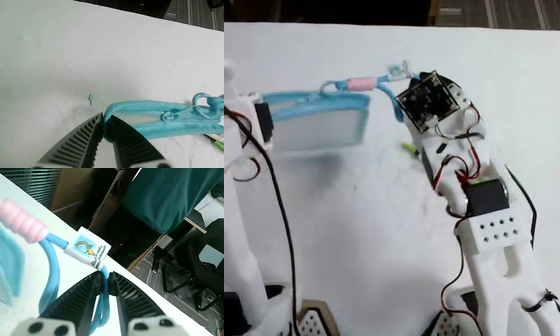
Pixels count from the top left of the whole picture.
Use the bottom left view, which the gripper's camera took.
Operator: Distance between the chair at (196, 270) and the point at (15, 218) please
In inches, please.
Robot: Roughly 70.0 inches in a straight line.
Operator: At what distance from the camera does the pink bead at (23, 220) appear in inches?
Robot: 4.9 inches.
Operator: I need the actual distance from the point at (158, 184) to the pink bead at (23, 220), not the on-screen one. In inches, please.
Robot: Roughly 30.0 inches in a straight line.
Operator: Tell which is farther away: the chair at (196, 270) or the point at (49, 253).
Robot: Farther: the chair at (196, 270)
